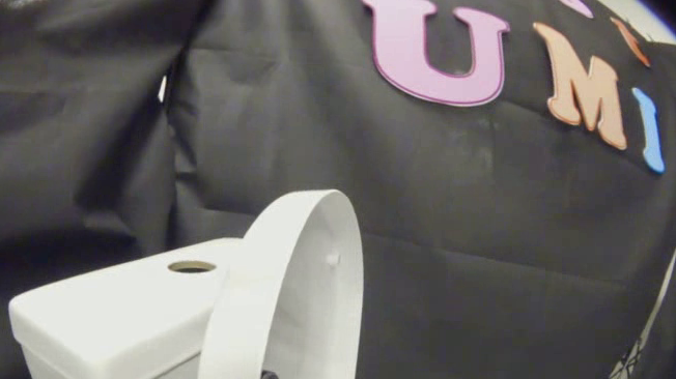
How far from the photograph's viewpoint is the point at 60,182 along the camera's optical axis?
0.850ft

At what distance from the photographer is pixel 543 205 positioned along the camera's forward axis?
1.891 ft

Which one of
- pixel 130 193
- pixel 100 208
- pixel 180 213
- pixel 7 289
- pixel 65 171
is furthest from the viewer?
pixel 180 213

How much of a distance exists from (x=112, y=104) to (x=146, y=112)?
0.104 m

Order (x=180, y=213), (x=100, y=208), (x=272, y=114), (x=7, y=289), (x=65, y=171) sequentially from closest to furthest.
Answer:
(x=7, y=289) < (x=65, y=171) < (x=100, y=208) < (x=180, y=213) < (x=272, y=114)

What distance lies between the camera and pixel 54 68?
0.823 ft

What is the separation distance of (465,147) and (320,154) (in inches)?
10.06

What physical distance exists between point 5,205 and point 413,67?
641 mm

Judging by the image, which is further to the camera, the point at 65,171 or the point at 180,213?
the point at 180,213

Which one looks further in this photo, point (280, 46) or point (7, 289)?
point (280, 46)

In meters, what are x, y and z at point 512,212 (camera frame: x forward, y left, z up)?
(0.568, -0.322, -0.028)

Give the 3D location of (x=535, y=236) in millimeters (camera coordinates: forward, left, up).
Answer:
(566, -380, -74)

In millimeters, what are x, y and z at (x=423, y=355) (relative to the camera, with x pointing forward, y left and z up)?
(528, -168, -326)

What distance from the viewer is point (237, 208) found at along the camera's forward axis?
0.518 meters

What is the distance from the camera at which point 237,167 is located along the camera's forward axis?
527 millimetres

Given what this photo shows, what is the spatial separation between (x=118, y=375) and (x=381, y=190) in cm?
48.7

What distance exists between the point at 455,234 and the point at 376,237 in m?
0.139

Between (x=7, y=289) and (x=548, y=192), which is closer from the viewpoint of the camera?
(x=7, y=289)

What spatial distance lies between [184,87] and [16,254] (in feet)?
1.380

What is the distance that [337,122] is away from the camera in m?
0.570

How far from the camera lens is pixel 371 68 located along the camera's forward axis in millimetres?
596

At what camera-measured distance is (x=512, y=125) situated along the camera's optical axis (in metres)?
0.589

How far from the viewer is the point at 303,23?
0.590 metres
